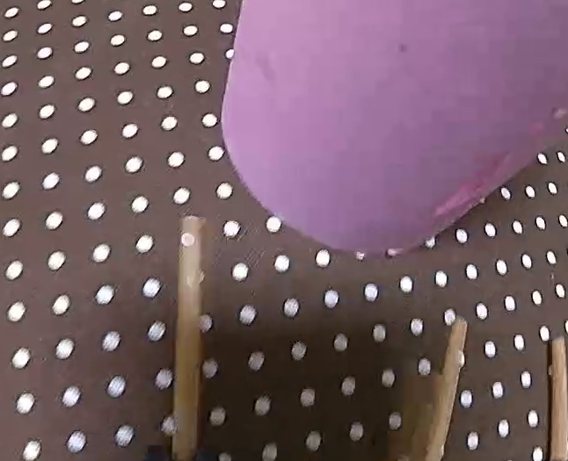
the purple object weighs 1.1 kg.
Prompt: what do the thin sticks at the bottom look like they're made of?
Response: wood, by the look of it

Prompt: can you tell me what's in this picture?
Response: a smooth purple object with a rounded end is at the top, over a brown surface with white dots, and a few thin tan sticks poke up from the bottom.

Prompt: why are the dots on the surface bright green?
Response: they're actually white

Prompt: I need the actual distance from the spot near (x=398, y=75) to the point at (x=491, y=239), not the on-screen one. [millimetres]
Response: 85 mm

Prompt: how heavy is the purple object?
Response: the purple object weighs 1.1 kg.

